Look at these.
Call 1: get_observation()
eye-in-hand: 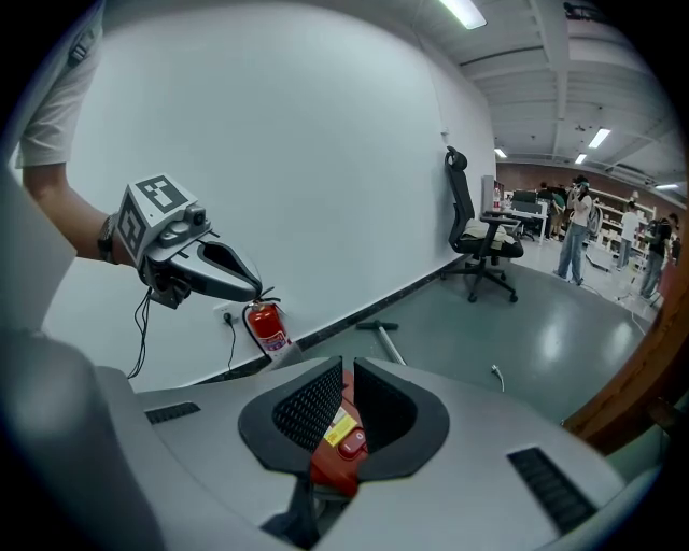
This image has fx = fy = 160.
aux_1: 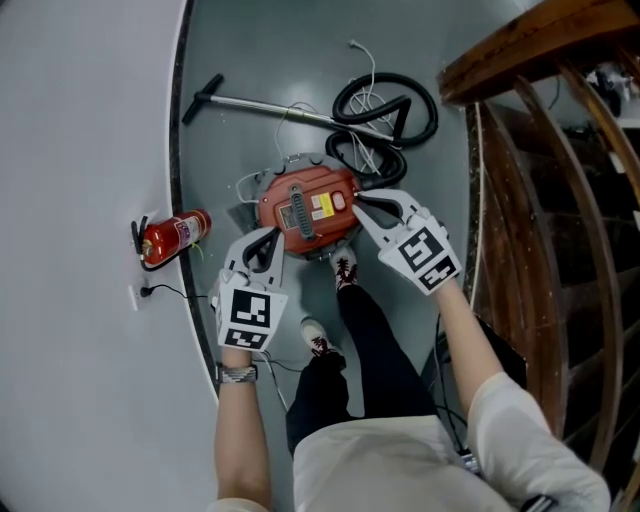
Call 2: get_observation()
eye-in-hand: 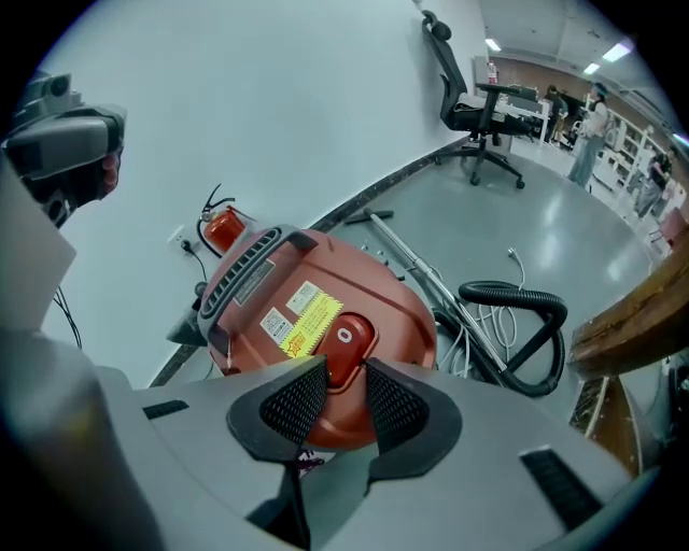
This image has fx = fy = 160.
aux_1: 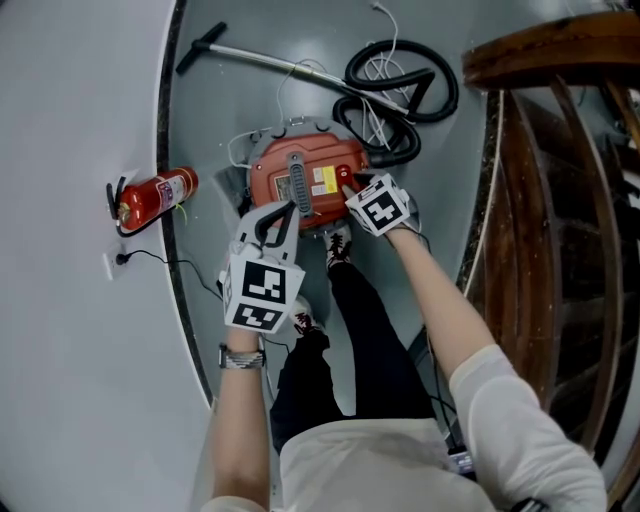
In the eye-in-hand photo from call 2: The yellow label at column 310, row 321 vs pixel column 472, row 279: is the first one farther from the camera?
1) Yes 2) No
2)

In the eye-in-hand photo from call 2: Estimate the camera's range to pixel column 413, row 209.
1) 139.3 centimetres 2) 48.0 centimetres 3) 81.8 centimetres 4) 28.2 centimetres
3)

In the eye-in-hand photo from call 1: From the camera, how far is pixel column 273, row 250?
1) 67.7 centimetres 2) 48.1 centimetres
1)

